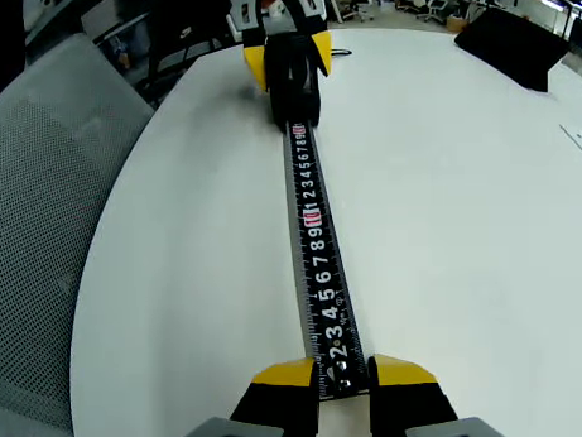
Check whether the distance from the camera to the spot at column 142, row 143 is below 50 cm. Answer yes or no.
Yes
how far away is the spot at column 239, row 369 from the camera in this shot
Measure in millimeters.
125 mm
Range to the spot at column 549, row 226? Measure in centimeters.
13.5 cm
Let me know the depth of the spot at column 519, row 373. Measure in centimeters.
8.7 cm
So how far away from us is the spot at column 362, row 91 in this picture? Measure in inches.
11.0 in
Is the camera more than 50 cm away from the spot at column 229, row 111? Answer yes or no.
No
